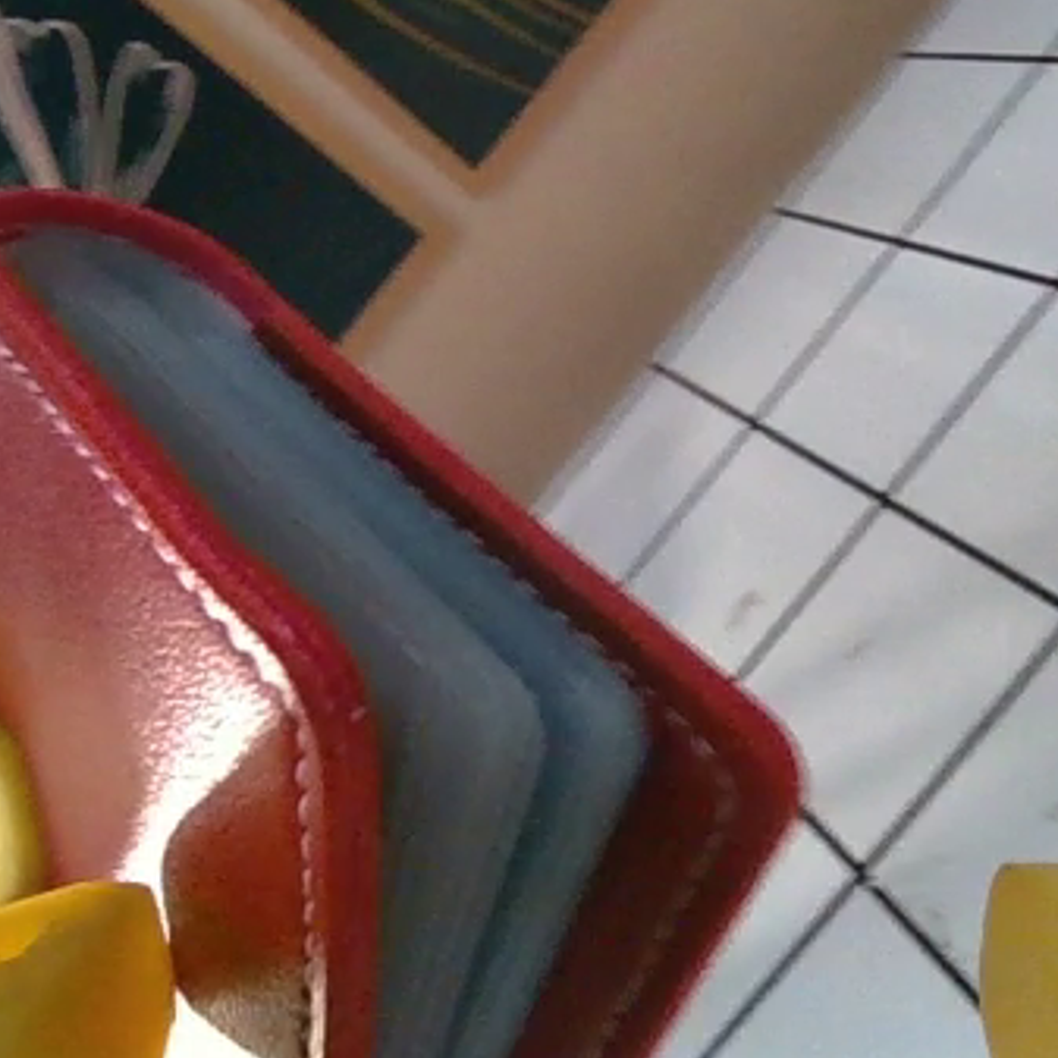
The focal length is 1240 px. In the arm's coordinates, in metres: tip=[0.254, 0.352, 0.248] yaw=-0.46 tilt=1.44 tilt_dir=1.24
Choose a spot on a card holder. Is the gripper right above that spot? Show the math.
Card holder: pixel (227, 657)
Going straight down, the gripper lands at: (566, 938)
Gap right in the image: about 0.011 m (measured in the arm's xy plane; from this camera angle, the point appears left of the landing spot)
Gap up in the image: about -0.007 m (measured in the arm's xy plane; from this camera angle, the point appears above the landing spot)
Image right, in the arm's axes = (cos(yaw), sin(yaw)) = (cos(-0.46), sin(-0.46)) = (0.896, -0.444)
Image up, in the arm's axes = (-sin(yaw), cos(yaw)) = (0.444, 0.896)
Move = gap right * image right + gap up * image up = 0.011 * (0.896, -0.444) + (-0.007) * (0.444, 0.896) = (0.007, -0.011) m
New position = tip + move = (0.254, 0.352) + (0.007, -0.011) = (0.261, 0.341) m
Distance to move = sqrt(0.007^2 + (-0.011)^2) = 0.013 m
Lined up (within 0.02 m)? 0.013 < 0.02, so yes
